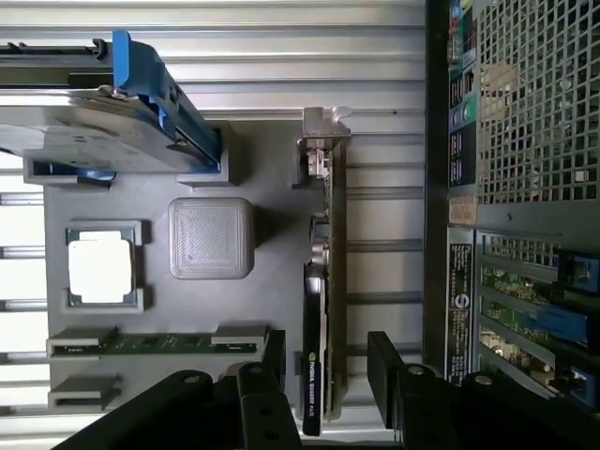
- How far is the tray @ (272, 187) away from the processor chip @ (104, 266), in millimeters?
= 127
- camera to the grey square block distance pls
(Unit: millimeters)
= 127
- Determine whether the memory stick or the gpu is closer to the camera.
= gpu
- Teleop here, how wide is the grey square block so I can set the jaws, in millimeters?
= 29
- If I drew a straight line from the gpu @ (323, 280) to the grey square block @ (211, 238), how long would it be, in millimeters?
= 84
